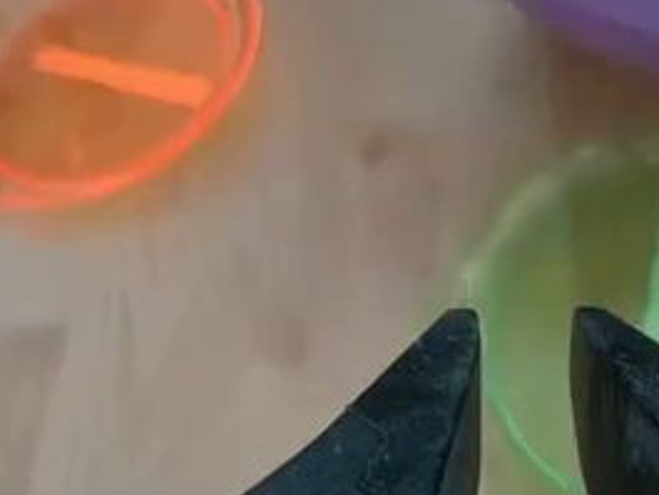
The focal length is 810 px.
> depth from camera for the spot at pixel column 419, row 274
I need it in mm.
288mm
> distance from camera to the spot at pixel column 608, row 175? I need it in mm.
283mm
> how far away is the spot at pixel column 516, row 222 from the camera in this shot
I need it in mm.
284mm
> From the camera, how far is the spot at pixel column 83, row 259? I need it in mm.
333mm
